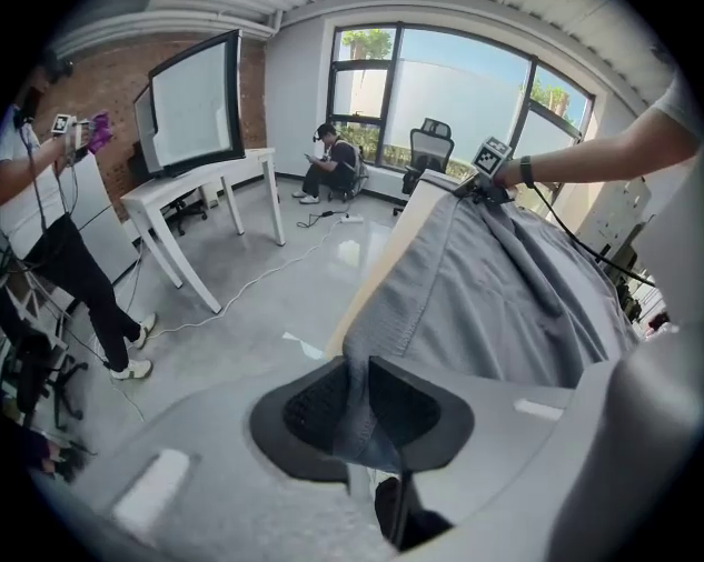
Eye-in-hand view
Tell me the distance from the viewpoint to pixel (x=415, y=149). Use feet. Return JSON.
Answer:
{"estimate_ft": 4.5}
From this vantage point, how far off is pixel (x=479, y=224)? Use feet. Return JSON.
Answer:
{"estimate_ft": 1.1}
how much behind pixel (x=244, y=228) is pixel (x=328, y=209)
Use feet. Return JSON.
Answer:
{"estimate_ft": 1.3}
